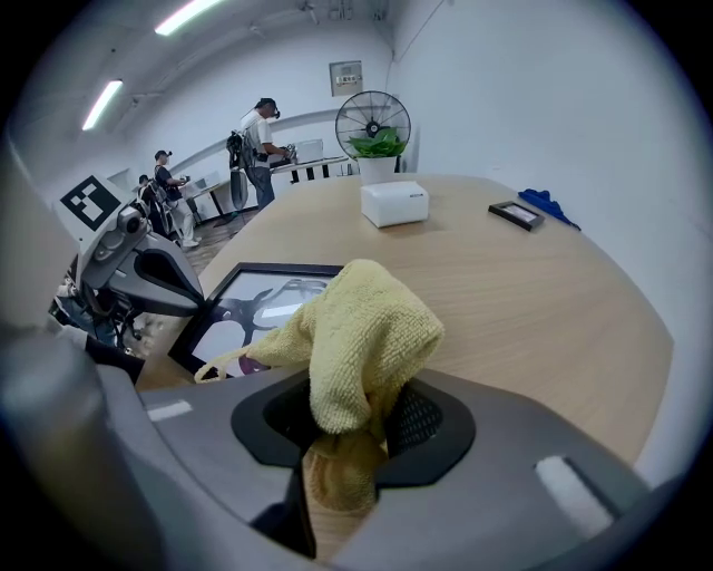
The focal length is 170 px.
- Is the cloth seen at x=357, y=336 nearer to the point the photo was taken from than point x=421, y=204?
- yes
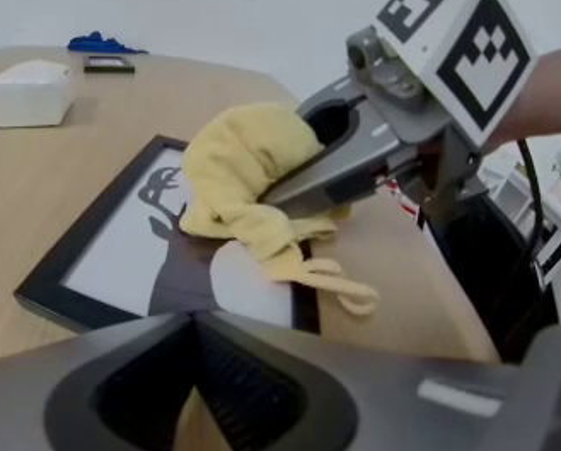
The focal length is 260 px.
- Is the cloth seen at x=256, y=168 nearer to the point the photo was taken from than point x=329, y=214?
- yes
